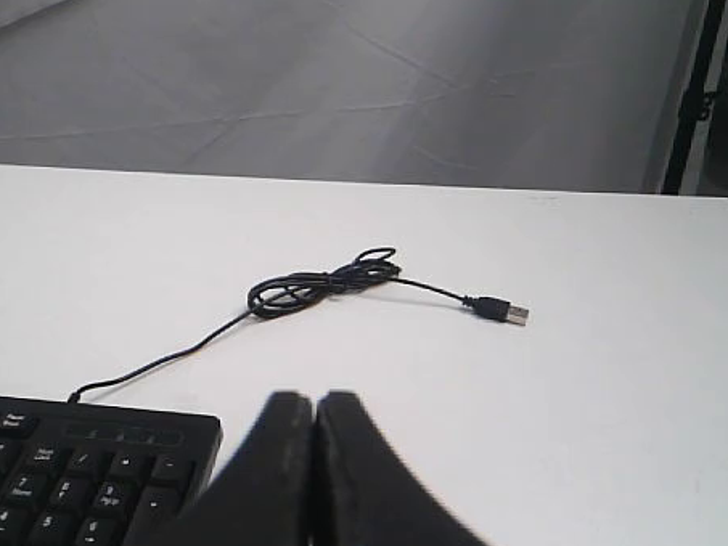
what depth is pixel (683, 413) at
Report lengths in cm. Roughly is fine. 44
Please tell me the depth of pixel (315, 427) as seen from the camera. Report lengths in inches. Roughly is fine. 4
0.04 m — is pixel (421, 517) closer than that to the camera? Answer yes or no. no
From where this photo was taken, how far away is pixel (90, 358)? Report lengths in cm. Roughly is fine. 45
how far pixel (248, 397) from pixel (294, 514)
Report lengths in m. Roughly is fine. 0.35
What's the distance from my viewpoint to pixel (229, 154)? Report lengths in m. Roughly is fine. 1.20
